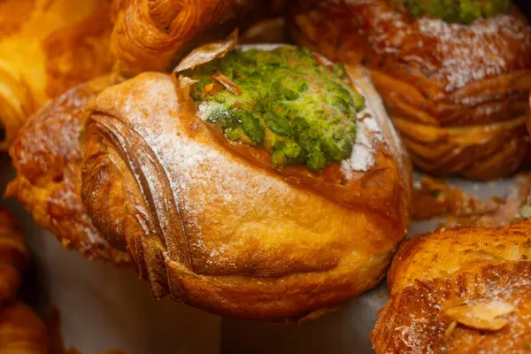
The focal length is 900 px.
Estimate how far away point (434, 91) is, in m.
0.32
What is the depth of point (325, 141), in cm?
27.6
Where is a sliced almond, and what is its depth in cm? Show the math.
Position in the image: (481, 314)
Edge pixels: (444, 312), (511, 311)
Span in the image = sqrt((511 - 444)^2 + (312 - 311)^2) = 67 px
Actual span: about 1.8 cm
Depth = focal length * actual span / span in the image = 900 * 1.8 / 67 = 24.2 cm
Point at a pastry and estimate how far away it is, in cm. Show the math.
Position in the image: (249, 180)
Edge pixels: (87, 149), (408, 210)
Span in the image = sqrt((408 - 87)^2 + (210 - 149)^2) = 327 px
Actual span: about 10.0 cm
Depth = focal length * actual span / span in the image = 900 * 10.0 / 327 = 27.5 cm
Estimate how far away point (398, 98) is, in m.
0.32
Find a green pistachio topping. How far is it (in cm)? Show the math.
Position in the image: (280, 104)
Edge pixels: (188, 74), (354, 129)
Span in the image = sqrt((354 - 188)^2 + (129 - 74)^2) = 175 px
Actual span: about 5.5 cm
Depth = focal length * actual span / span in the image = 900 * 5.5 / 175 = 28.3 cm
